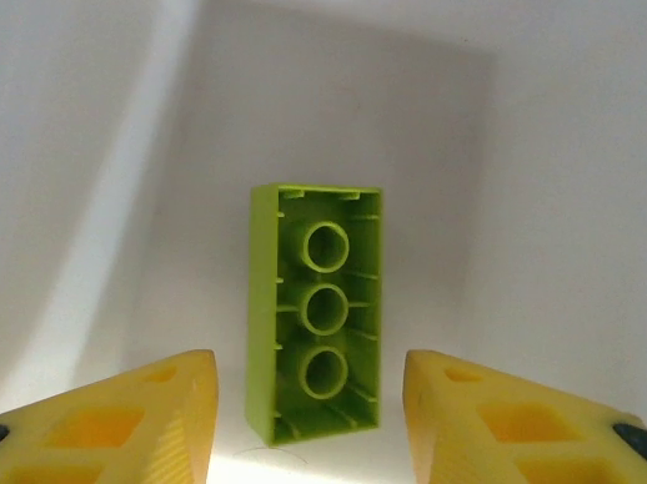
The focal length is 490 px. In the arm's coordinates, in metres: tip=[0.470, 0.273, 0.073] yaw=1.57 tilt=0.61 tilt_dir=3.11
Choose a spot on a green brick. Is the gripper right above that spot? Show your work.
Green brick: pixel (317, 308)
Going straight down, the gripper lands at: (308, 346)
Offset right in the image: about 0.002 m
Offset up in the image: about 0.009 m
Image right, in the arm's axes = (cos(yaw), sin(yaw)) = (cos(1.57), sin(1.57)) = (0.001, 1.000)
Image up, in the arm's axes = (-sin(yaw), cos(yaw)) = (-1.000, 0.001)
Move = offset right * image right + offset up * image up = 0.002 * (0.001, 1.000) + 0.009 * (-1.000, 0.001) = (-0.009, 0.002) m
Goal = tip + move = (0.470, 0.273) + (-0.009, 0.002) = (0.461, 0.275) m
Length of the move = sqrt((-0.009)^2 + 0.002^2) = 0.009 m
Lined up (within 0.02 m)? 0.009 < 0.02, so yes
